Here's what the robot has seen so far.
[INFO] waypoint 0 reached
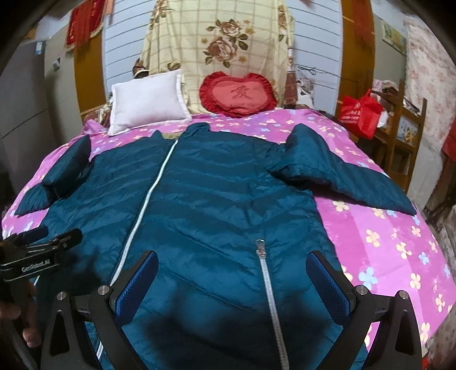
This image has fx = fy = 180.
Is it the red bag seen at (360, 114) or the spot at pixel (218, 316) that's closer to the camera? the spot at pixel (218, 316)
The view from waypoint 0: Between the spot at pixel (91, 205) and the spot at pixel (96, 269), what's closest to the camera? the spot at pixel (96, 269)
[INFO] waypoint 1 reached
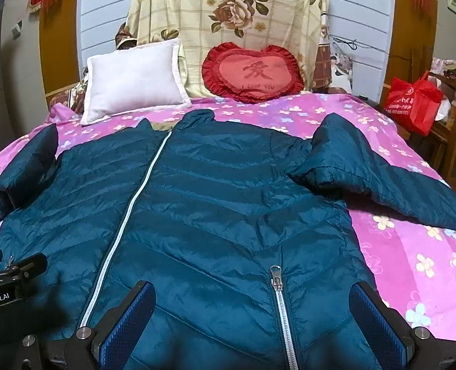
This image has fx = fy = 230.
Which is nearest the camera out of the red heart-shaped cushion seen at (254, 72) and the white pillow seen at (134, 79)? the white pillow
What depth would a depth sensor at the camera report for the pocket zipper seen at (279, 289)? 18.6 centimetres
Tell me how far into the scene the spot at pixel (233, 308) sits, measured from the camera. 17.1 centimetres
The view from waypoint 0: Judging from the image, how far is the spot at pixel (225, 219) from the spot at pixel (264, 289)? 10.9 centimetres
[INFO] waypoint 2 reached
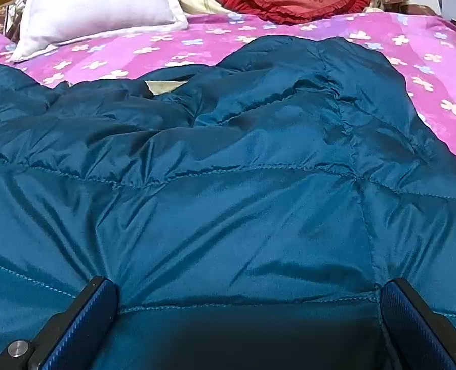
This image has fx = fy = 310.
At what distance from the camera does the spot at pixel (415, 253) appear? 10.7 centimetres
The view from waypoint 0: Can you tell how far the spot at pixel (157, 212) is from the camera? 24.9 centimetres
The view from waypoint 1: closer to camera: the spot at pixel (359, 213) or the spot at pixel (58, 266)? the spot at pixel (58, 266)
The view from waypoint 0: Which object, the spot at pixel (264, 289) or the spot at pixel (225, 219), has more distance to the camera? the spot at pixel (225, 219)
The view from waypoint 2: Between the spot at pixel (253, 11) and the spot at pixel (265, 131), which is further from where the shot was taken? the spot at pixel (253, 11)
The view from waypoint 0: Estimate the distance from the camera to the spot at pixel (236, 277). 17.9 centimetres
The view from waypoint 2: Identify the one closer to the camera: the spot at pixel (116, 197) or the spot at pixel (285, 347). the spot at pixel (285, 347)
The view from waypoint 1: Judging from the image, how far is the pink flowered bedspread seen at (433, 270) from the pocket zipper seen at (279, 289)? 23.2 centimetres
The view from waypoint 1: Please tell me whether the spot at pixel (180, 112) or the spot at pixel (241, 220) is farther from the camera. the spot at pixel (180, 112)
